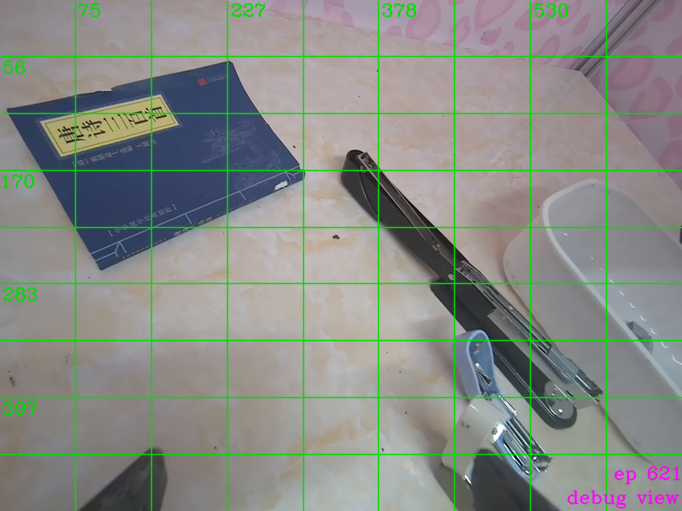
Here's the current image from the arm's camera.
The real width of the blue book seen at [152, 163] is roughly 18.1 cm.
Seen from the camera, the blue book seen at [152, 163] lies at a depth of 25.3 cm.
